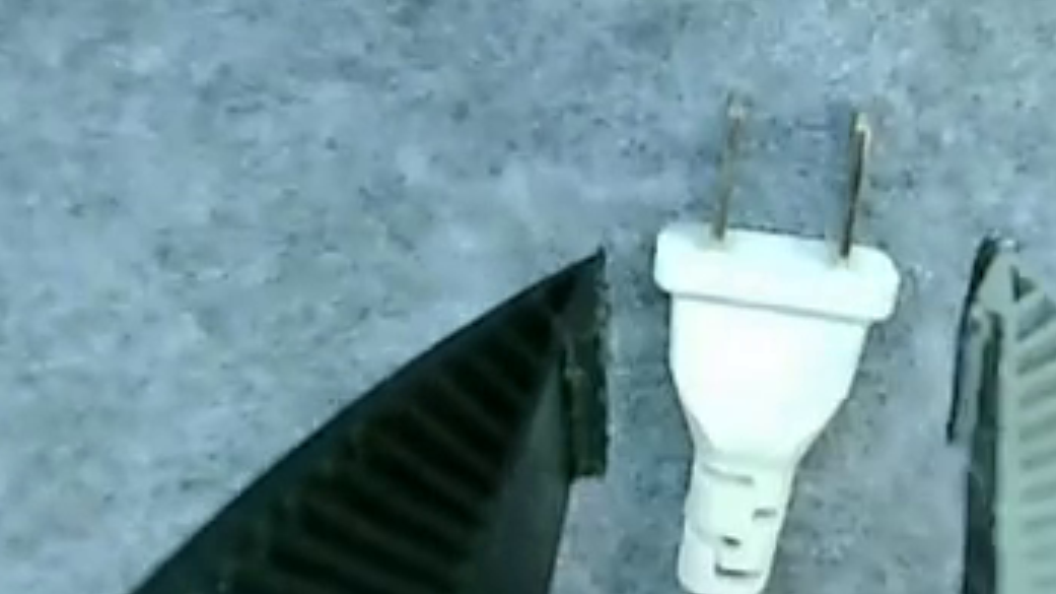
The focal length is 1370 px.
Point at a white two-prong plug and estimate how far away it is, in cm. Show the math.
Pixel: (777, 312)
Edge pixels: (673, 309), (848, 388)
Span in the image = √((848 − 673)² + (388 − 309)²) = 192 px
Physical span ≈ 1.9 cm
Depth = focal length × physical span / span in the image = 1370 × 1.9 / 192 = 13.6 cm
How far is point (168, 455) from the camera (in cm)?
15.3
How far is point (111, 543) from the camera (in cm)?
15.8
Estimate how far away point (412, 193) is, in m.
0.142
